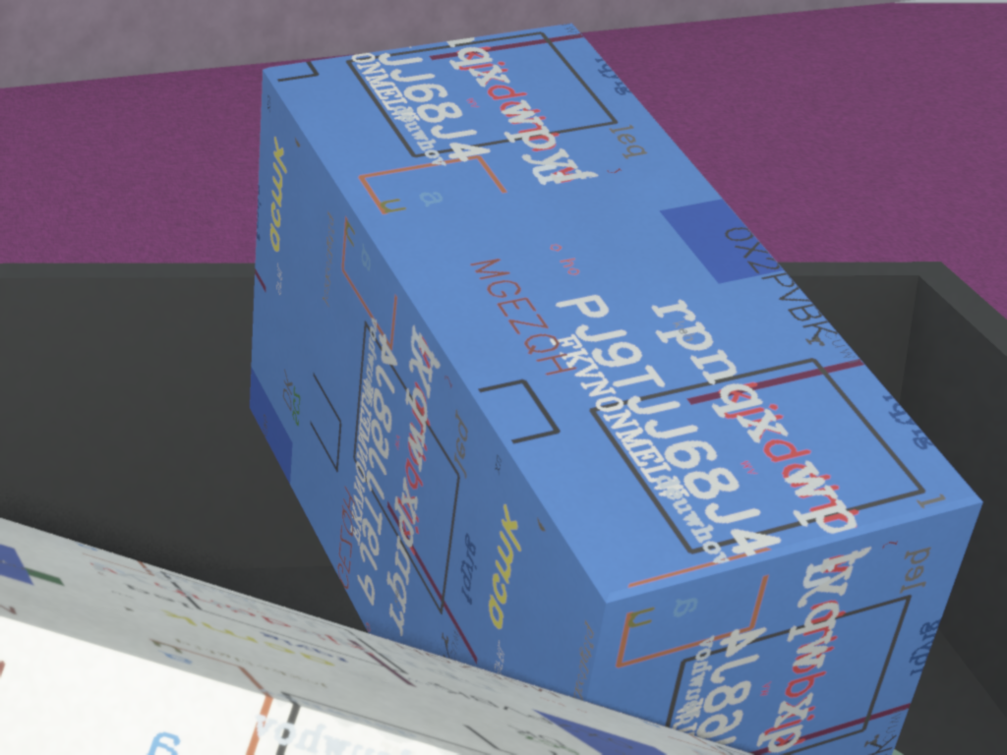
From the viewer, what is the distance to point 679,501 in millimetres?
270

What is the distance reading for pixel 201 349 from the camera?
457mm

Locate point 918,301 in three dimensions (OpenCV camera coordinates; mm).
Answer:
(97, -18, 483)

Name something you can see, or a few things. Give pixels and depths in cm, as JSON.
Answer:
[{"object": "box", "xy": [583, 405], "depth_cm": 28.3}]

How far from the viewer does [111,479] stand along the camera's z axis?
465 mm

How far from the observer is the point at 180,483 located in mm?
468

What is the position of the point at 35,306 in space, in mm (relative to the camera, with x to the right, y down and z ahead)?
(-101, -15, 446)

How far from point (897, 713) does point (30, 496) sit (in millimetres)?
229

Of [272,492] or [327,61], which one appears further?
[272,492]

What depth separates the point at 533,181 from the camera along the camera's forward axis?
0.322 m

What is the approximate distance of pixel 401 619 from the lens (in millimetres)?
330

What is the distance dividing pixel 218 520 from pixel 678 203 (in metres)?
0.187

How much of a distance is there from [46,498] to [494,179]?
18.4cm

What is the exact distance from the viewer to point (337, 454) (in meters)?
0.344

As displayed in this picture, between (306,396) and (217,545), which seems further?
(217,545)

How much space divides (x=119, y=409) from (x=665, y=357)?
0.650 feet

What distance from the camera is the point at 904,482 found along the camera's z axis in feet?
0.912

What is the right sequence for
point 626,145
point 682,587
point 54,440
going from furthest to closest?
1. point 54,440
2. point 626,145
3. point 682,587
